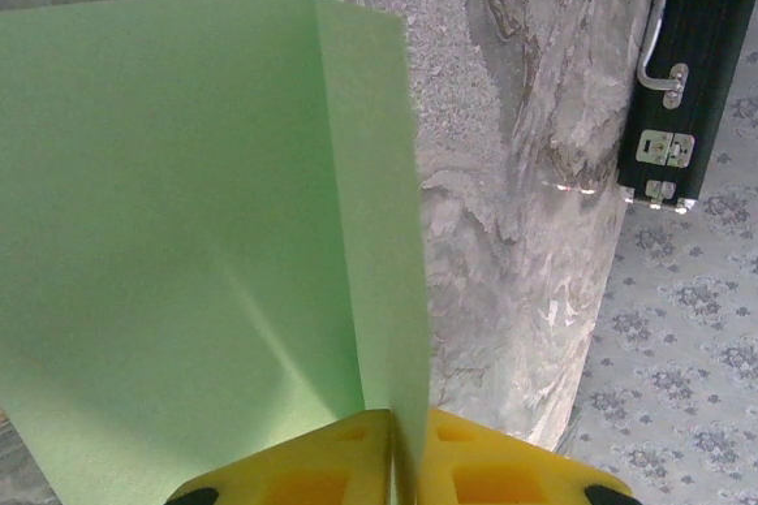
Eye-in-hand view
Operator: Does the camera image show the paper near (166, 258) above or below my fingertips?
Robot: above
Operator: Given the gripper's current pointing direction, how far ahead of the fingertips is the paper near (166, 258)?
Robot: 2.3 cm
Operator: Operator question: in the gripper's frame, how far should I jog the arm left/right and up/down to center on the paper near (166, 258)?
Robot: left by 4.8 cm, then up by 2.4 cm
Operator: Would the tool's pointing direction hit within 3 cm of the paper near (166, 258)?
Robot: no
